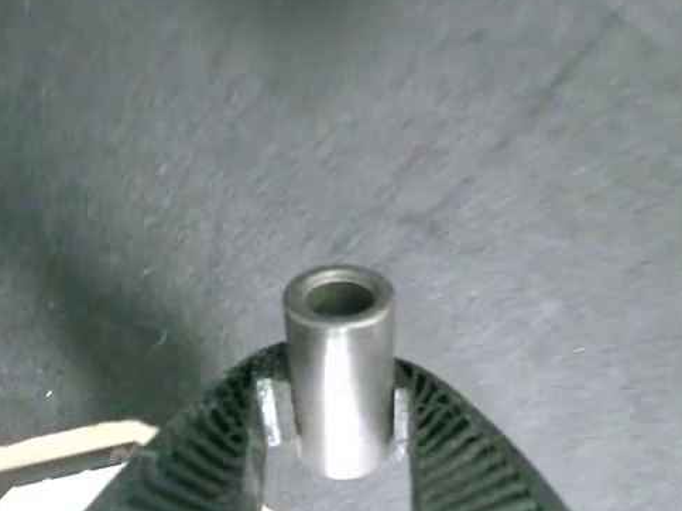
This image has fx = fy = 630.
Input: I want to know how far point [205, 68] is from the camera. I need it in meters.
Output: 0.185 meters or so.
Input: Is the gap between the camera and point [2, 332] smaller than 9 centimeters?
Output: No.
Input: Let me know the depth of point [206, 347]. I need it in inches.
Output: I'd estimate 8.5 inches.
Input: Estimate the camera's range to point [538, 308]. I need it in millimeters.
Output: Somewhere near 209 millimeters.
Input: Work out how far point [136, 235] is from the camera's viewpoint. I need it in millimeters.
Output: It's about 203 millimeters away.
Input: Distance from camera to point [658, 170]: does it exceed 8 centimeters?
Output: Yes.
